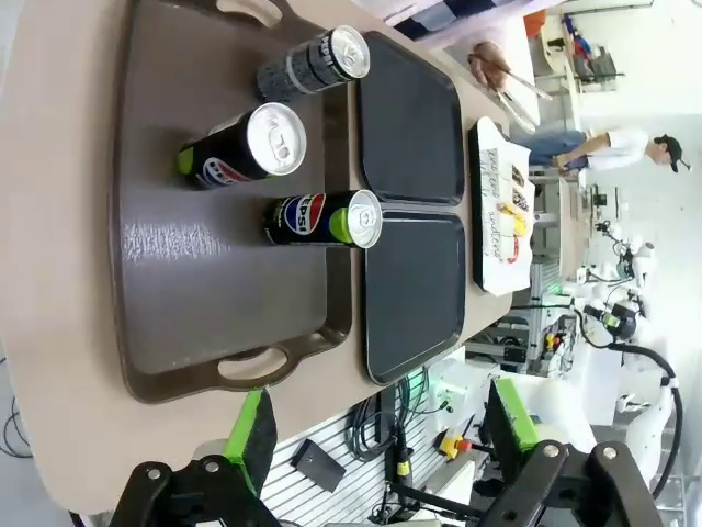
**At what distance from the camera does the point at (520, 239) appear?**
0.989 metres.

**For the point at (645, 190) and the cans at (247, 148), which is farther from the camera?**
The point at (645, 190).

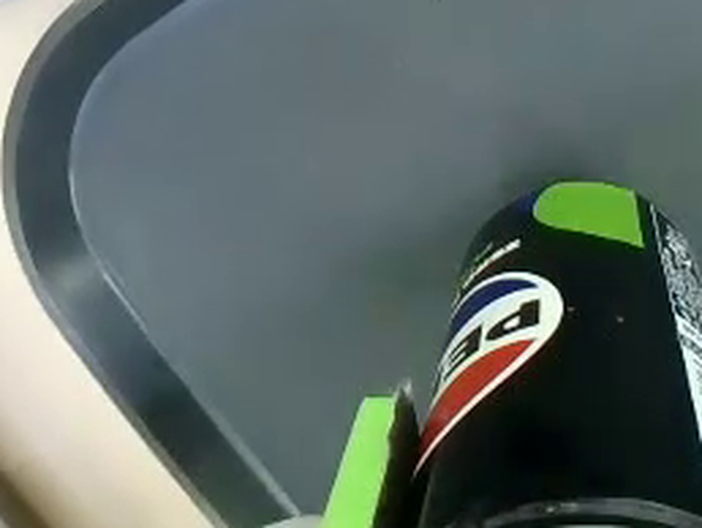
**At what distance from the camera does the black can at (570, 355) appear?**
0.137 metres.

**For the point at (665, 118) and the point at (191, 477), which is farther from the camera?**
The point at (191, 477).

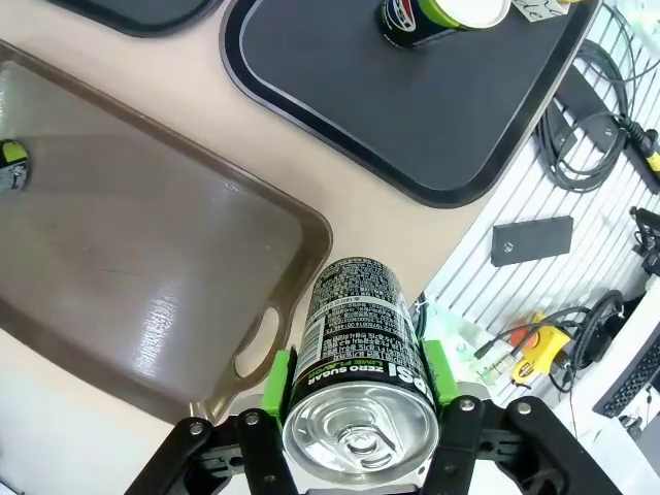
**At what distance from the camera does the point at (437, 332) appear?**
0.541 metres.

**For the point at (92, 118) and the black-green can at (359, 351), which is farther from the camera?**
The point at (92, 118).

